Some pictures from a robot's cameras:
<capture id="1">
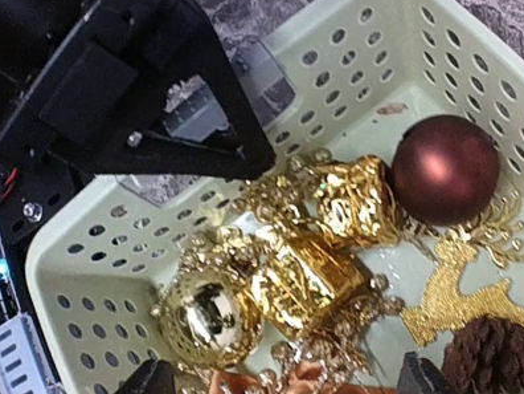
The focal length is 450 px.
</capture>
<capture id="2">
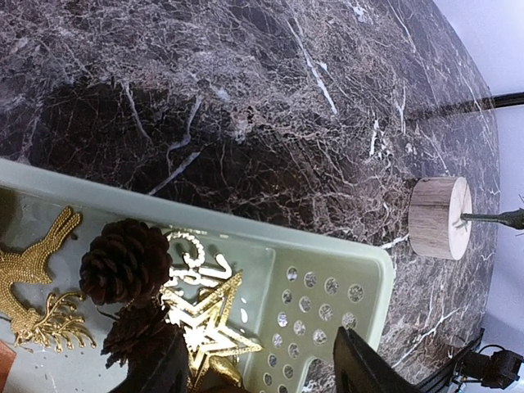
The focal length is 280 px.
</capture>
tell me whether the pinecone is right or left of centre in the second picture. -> left
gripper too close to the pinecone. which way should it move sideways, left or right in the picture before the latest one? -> left
